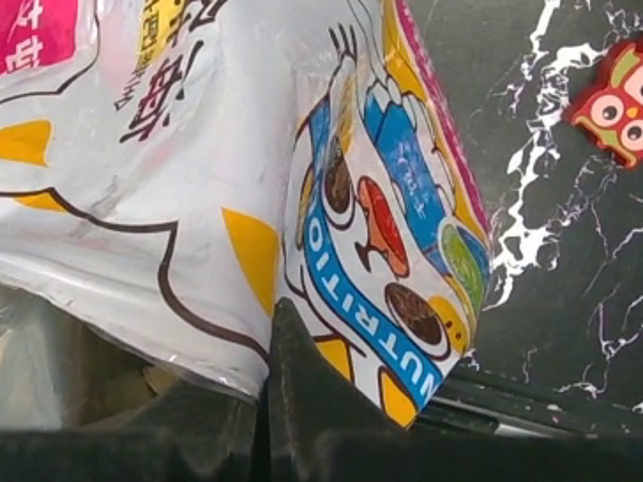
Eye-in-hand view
1. distance from the spot at pixel x=20, y=225 to the spot at pixel x=544, y=394?
[A] 428 millimeters
[B] 893 millimeters
[C] 3883 millimeters
[D] 1862 millimeters
A
2. distance from the spot at pixel x=543, y=301 to the spot at pixel x=557, y=339?
[A] 30 millimeters
[B] 16 millimeters
A
3. distance from the spot at pixel x=184, y=200 to the spot at pixel x=546, y=73?
[A] 989 millimeters
[B] 196 millimeters
[C] 576 millimeters
[D] 336 millimeters
D
